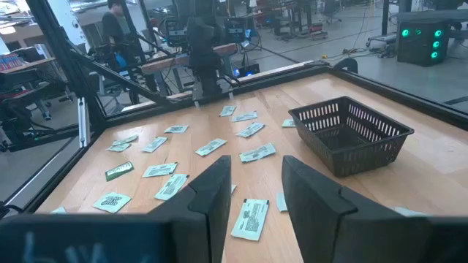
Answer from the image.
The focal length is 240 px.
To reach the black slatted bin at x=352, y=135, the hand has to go right.
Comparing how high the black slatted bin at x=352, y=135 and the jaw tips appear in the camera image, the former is higher.
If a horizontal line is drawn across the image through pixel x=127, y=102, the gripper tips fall below it.
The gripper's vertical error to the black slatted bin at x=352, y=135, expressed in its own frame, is 9.4 centimeters down.
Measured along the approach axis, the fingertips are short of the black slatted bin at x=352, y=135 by 28.2 centimeters.
